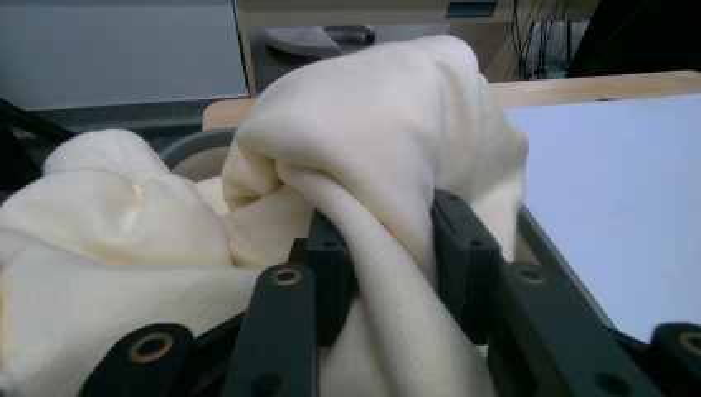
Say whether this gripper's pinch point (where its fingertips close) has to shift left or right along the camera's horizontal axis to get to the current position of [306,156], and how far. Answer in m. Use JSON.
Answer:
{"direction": "left", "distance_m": 0.020}

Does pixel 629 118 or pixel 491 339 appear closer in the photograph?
pixel 491 339

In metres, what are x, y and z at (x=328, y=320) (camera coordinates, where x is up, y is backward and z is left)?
(-0.027, -0.080, 0.005)

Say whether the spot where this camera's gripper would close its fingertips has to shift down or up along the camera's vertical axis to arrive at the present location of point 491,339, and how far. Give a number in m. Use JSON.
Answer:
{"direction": "down", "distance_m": 0.023}

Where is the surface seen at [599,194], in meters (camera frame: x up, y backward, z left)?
(0.004, -0.339, -0.236)

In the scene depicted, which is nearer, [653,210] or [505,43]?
[653,210]

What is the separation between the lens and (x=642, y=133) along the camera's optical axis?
0.419 meters

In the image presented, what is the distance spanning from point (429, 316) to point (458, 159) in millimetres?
63

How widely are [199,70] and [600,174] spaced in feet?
4.334

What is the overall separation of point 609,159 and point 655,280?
0.503 ft

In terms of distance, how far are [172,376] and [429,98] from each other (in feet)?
0.298

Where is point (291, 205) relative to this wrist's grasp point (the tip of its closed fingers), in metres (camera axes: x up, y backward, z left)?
(0.005, -0.002, 0.028)

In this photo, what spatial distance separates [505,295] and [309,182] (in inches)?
2.01

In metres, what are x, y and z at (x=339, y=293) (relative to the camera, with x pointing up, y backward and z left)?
(-0.021, -0.079, 0.002)

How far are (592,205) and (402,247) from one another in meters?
0.320

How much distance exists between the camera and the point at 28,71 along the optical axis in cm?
117.2

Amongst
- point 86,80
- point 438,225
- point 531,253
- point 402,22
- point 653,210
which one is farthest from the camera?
point 402,22

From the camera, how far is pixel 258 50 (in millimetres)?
1847

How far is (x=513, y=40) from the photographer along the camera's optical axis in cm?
160.1

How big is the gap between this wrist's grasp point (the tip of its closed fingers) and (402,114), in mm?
35

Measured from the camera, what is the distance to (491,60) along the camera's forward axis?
176.6 centimetres

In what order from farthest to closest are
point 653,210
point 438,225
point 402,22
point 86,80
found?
point 402,22, point 86,80, point 653,210, point 438,225

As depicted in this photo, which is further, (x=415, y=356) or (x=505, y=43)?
(x=505, y=43)

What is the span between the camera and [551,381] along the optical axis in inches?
2.03

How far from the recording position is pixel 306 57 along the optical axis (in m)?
1.801

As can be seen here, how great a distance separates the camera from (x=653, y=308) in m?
0.257

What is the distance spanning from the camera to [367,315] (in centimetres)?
7.9
